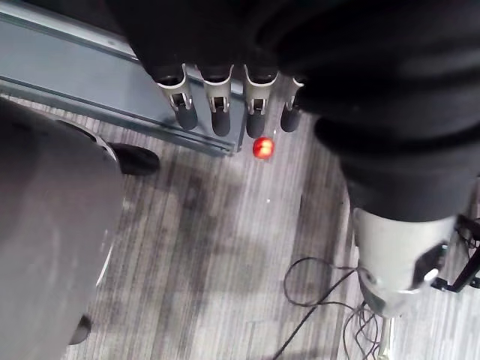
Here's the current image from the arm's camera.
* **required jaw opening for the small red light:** 60 millimetres
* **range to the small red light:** 619 millimetres
